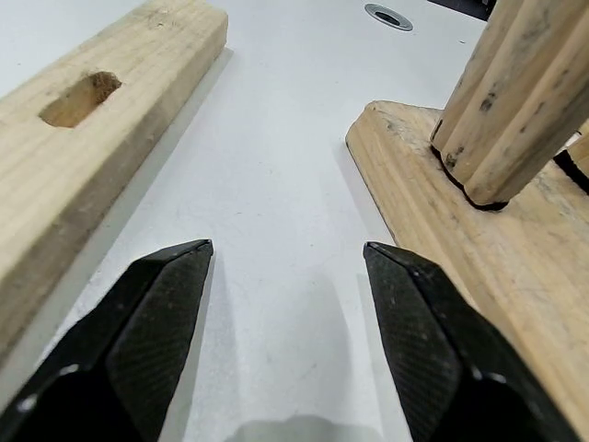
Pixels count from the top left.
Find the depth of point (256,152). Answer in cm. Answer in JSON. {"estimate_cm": 14.0}
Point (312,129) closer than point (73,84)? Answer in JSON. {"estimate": false}
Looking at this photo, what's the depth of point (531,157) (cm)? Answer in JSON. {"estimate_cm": 9.4}
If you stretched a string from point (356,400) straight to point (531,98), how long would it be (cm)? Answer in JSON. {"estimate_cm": 11.0}
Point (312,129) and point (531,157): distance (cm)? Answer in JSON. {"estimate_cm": 10.6}
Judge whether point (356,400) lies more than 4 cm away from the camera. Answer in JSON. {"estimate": true}
